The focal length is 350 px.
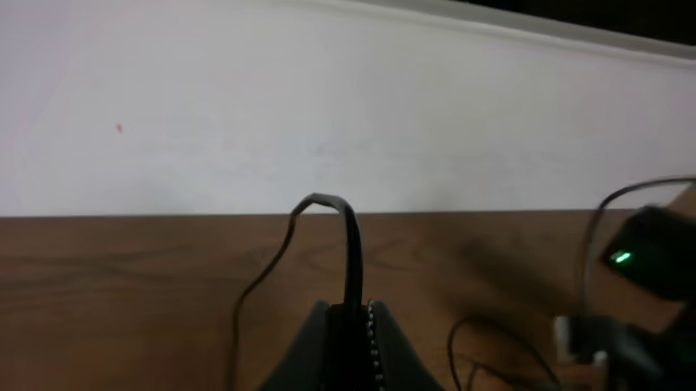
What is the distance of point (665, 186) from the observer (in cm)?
87.2

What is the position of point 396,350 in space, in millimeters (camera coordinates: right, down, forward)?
(9, 30, 67)

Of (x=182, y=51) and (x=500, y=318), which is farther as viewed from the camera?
(x=500, y=318)

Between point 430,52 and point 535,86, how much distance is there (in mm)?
210

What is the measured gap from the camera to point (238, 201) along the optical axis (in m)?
0.610

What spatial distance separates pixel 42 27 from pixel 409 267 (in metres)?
0.590

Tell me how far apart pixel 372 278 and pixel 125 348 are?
35.4 cm

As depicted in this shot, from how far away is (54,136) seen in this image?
0.466 metres

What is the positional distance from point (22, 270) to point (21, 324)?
0.085 metres

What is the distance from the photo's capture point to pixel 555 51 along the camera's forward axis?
0.542 metres

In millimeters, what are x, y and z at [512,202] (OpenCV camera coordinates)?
(360, 15, 781)

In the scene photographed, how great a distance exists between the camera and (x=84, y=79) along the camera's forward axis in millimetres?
428

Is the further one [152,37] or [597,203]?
[597,203]

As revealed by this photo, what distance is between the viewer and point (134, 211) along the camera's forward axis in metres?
0.576

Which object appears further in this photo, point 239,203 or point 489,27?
point 239,203

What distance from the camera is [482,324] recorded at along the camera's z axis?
1.850ft

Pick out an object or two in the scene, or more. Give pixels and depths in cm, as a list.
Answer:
- white wall [325,98]: 51.3 cm

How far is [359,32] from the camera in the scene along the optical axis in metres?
0.460
